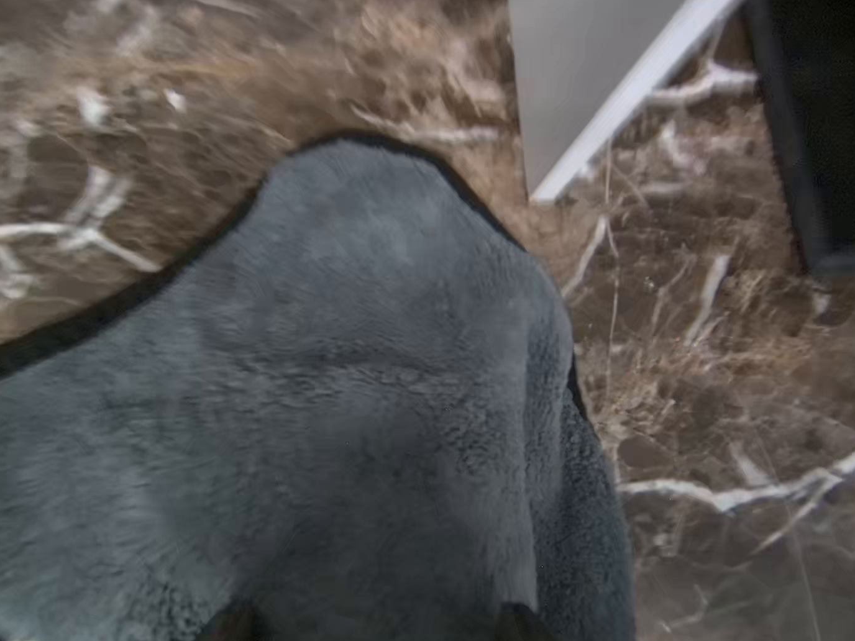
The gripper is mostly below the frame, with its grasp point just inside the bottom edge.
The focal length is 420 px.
In the wrist camera view, aligning the jaws with the grey cloth @ 314,439 takes a move of 21 millimeters to the left and 19 millimeters up.
